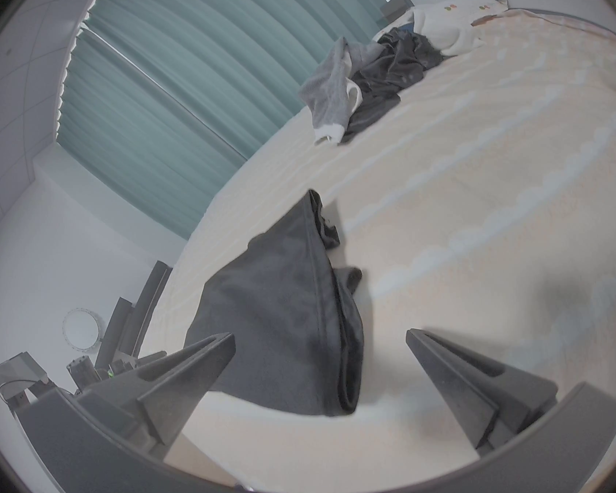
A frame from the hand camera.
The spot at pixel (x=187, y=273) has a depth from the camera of 664 mm.
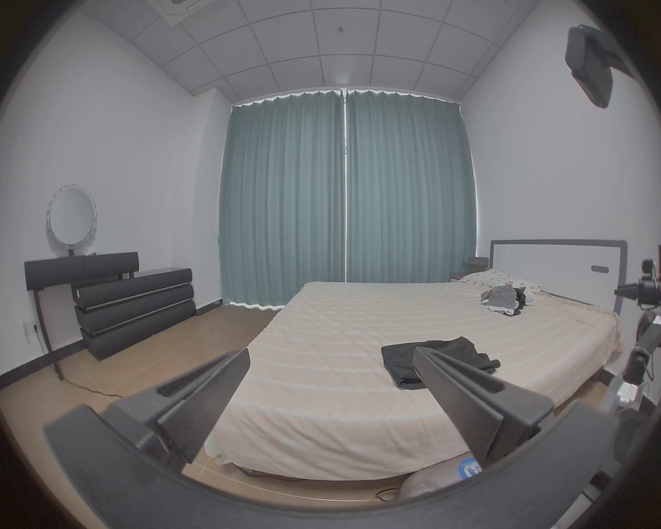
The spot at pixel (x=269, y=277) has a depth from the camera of 2144 mm.
